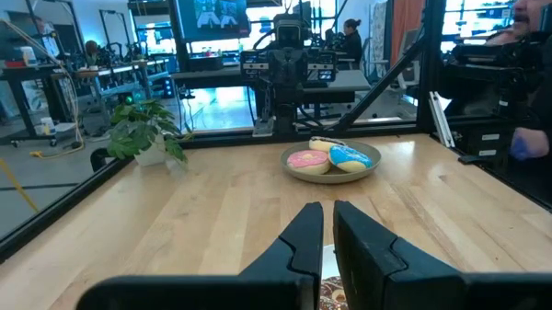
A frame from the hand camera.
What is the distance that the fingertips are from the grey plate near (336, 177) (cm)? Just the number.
41.1
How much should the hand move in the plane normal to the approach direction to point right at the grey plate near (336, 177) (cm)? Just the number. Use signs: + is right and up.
[5.7, -15.4]
